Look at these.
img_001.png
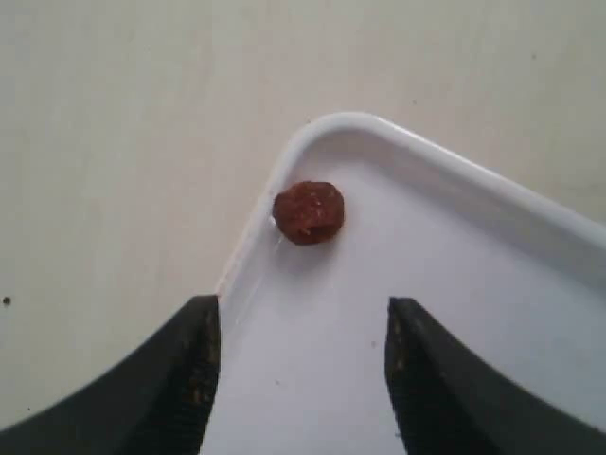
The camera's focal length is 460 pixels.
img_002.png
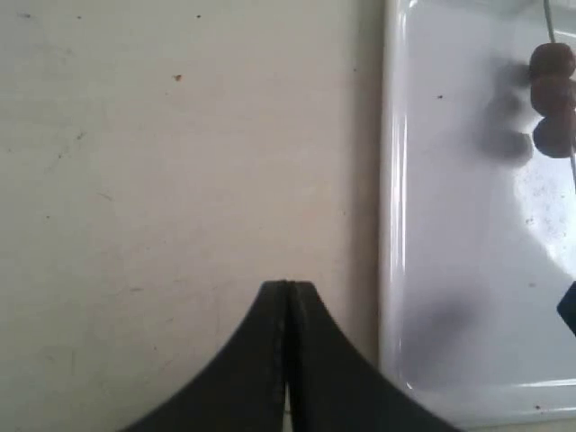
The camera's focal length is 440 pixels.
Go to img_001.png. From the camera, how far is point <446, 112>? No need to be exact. 0.18 m
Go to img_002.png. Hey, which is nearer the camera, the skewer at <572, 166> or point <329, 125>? point <329, 125>
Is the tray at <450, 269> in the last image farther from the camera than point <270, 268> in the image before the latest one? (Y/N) Y
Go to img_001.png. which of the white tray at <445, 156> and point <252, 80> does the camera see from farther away point <252, 80>
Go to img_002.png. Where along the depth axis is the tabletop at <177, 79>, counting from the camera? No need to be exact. 0.22 m
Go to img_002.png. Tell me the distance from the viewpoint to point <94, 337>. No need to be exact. 0.20 m
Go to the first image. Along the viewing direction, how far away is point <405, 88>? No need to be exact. 0.18 m
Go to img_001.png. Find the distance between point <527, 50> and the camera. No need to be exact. 0.17 m
